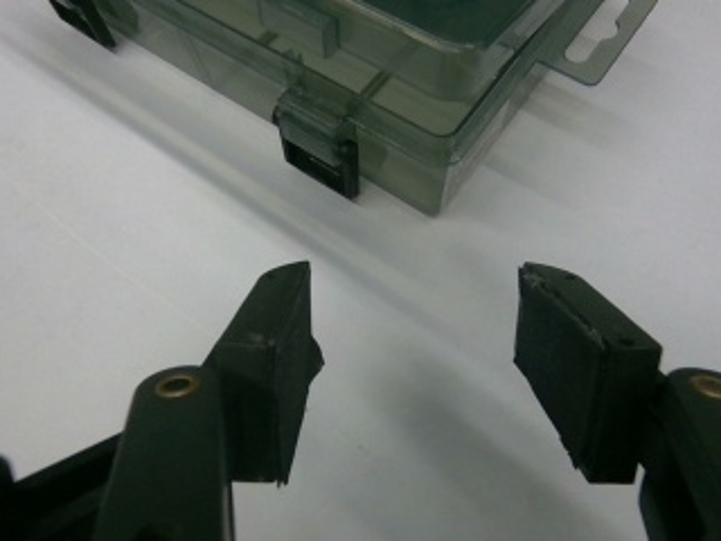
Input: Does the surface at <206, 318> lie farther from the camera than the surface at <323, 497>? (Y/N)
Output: Y.
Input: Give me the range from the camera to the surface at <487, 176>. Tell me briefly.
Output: Estimated at 15.8 cm.
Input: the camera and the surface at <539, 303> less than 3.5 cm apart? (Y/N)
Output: N.
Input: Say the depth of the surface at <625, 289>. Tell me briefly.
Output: Estimated at 14.0 cm.
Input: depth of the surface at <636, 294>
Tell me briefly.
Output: Depth: 13.9 cm.
